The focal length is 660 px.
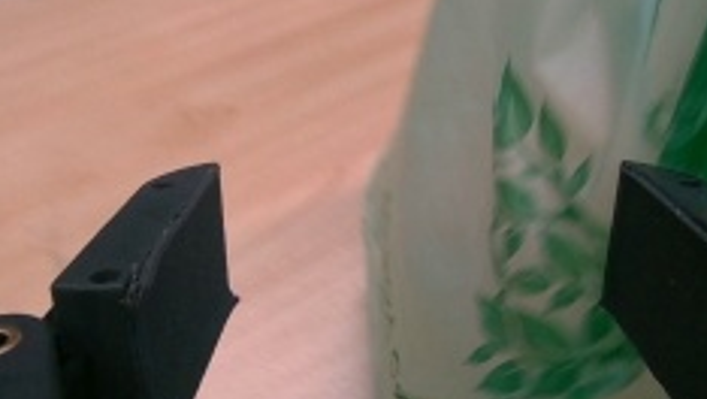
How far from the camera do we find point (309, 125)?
0.29 meters

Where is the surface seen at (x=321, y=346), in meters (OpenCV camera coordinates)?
(-0.010, 0.047, 0.213)

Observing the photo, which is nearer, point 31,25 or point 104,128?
point 104,128

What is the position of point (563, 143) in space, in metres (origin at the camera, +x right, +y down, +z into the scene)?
(0.038, -0.010, 0.117)

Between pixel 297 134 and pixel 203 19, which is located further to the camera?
pixel 203 19

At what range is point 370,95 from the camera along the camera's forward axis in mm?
299

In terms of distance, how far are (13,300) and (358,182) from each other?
0.432 ft

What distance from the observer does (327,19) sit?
1.127ft

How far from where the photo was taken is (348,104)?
295 mm

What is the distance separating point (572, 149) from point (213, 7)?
28.5 cm

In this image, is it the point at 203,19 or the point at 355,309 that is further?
the point at 203,19

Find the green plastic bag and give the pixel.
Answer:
(693, 143)

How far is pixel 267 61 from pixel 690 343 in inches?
10.50

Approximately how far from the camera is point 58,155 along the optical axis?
0.28 meters

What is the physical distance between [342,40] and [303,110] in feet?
0.18

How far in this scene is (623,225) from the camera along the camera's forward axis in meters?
0.10

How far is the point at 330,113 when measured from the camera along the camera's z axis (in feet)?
0.96

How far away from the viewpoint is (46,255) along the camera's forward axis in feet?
0.80
